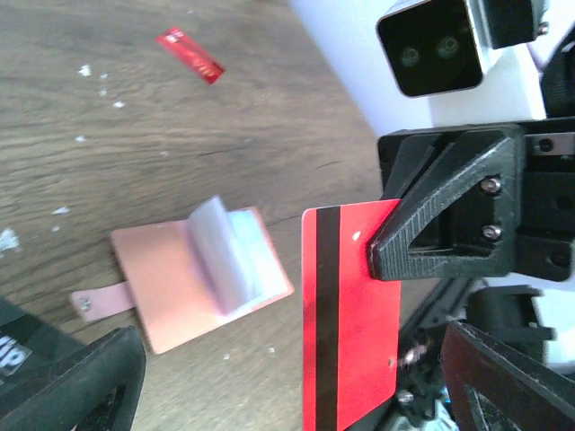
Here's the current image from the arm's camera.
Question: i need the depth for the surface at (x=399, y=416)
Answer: 38.7 cm

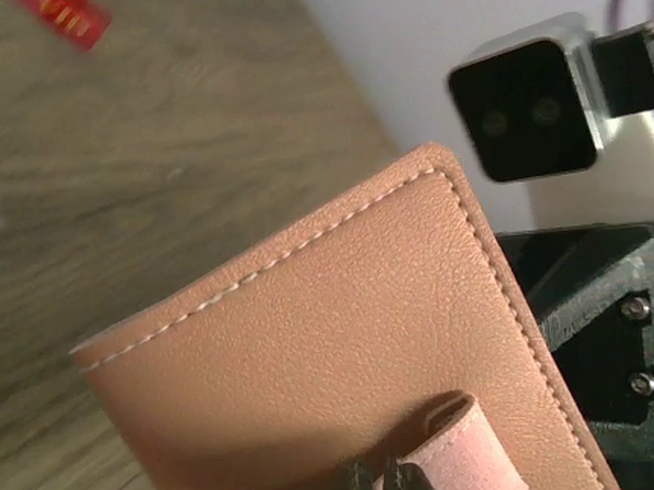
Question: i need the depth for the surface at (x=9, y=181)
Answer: 30.2 cm

